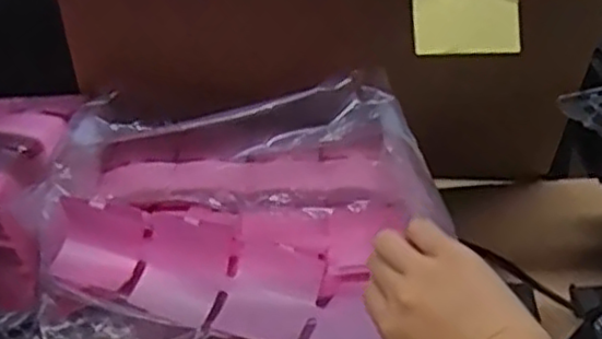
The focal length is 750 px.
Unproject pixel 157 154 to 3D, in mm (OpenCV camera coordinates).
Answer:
(-155, -16, 820)

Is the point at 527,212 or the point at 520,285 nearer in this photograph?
the point at 520,285

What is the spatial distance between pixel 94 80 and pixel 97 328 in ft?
1.12

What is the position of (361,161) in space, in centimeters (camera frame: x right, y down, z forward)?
(6.6, -0.9, 81.9)

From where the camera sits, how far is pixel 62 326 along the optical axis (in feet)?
2.20

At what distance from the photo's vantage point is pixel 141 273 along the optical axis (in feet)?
2.19

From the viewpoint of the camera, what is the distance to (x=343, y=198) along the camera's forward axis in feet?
2.29

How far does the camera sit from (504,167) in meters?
1.02

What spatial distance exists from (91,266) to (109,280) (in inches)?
0.83

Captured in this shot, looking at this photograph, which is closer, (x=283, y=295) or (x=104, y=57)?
(x=283, y=295)

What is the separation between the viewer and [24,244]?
0.72 m

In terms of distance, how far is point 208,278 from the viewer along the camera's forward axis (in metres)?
0.65

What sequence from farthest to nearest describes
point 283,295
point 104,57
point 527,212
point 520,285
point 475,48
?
1. point 527,212
2. point 104,57
3. point 520,285
4. point 283,295
5. point 475,48

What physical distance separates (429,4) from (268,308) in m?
0.29

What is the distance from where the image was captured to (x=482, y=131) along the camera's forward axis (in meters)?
0.99

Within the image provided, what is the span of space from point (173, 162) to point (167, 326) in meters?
0.25

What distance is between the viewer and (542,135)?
994 mm

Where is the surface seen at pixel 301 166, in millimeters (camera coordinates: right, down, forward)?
(0, -3, 813)

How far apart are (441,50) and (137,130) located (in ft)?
1.34

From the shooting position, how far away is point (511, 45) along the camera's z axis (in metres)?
0.51

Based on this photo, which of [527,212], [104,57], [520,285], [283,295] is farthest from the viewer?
[527,212]

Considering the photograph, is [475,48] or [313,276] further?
[313,276]

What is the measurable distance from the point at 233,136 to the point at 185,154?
0.193ft
